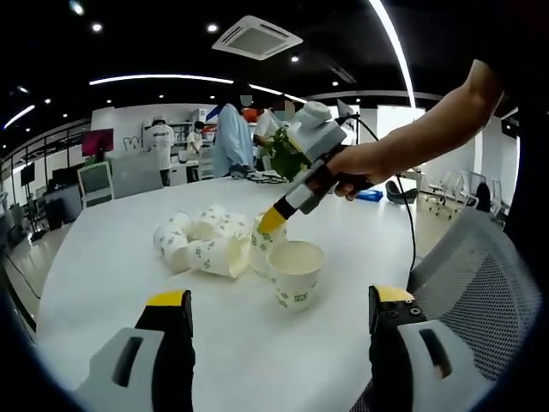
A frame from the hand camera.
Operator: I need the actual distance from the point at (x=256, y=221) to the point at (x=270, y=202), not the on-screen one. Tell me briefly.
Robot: ~426 mm
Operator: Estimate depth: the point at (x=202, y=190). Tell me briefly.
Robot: It's 878 mm away.
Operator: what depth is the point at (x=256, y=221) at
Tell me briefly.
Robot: 281 mm or so.
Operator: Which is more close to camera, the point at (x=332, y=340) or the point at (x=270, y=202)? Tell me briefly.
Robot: The closer one is the point at (x=332, y=340).
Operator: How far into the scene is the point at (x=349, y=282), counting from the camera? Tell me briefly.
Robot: About 275 mm from the camera.
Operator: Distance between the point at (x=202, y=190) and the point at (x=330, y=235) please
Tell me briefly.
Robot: Roughly 697 mm in a straight line.
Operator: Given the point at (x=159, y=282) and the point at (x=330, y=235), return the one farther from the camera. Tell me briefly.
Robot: It would be the point at (x=330, y=235).
